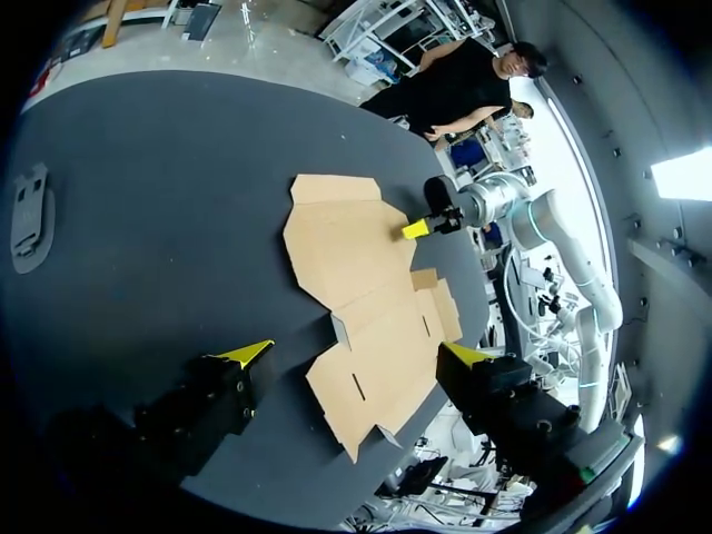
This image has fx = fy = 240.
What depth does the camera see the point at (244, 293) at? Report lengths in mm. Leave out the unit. 210
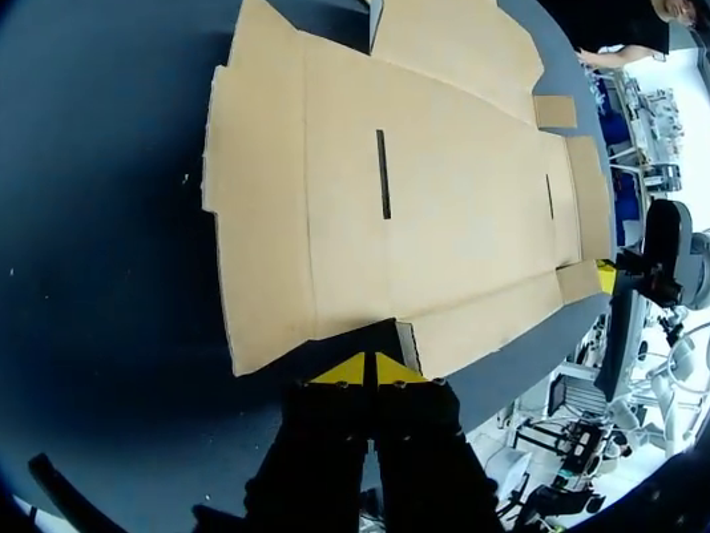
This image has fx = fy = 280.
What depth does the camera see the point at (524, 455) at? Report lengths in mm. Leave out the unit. 1430
